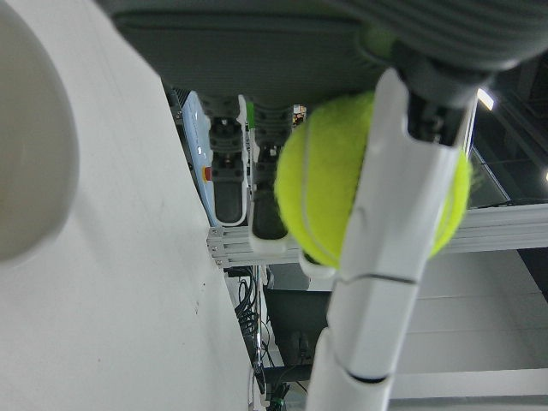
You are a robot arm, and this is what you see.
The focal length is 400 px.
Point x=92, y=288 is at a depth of 0.318 metres.
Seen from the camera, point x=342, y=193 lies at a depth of 0.100 metres.
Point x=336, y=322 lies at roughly 0.091 metres from the camera.
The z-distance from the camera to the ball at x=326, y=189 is 0.100 metres.
